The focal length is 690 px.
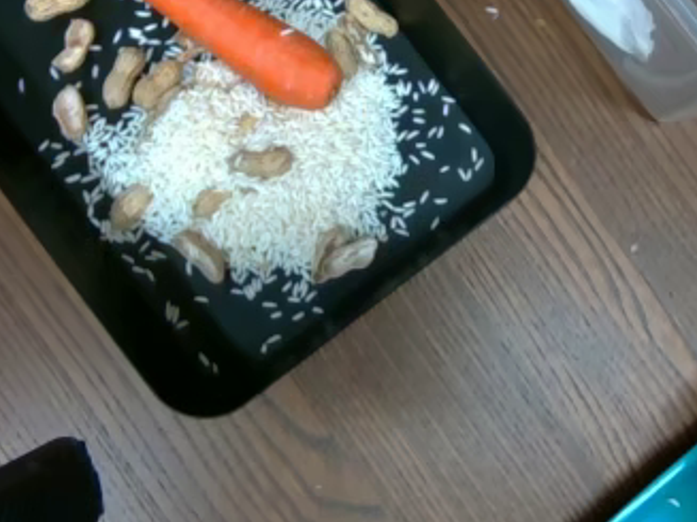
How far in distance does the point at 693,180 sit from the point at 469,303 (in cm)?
12.3

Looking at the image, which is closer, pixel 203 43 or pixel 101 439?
pixel 203 43

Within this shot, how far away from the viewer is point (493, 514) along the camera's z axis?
0.317 m

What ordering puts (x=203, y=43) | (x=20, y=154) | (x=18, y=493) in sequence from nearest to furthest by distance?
1. (x=18, y=493)
2. (x=203, y=43)
3. (x=20, y=154)

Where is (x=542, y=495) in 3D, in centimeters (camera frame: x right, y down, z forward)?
(9.0, 10.8, 31.6)

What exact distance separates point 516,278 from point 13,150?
9.13 inches

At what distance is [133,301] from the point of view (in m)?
0.317

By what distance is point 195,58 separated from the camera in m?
0.315

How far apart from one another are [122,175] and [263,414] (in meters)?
0.124

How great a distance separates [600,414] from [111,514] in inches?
8.89

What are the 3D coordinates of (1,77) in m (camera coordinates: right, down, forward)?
(-0.155, -0.083, 0.327)

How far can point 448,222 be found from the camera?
0.317m

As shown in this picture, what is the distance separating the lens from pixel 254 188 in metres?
0.313

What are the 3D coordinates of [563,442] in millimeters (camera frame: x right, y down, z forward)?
(100, 84, 316)

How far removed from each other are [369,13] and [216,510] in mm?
236

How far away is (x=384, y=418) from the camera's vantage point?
32.0 centimetres

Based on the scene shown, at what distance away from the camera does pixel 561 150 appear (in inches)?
12.49

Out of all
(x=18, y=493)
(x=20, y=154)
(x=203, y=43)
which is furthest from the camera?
(x=20, y=154)

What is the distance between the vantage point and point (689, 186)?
0.314 m

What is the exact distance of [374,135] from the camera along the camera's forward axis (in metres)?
0.315

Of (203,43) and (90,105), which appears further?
(90,105)

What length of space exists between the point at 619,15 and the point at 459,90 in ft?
0.268

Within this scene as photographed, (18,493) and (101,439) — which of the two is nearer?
(18,493)
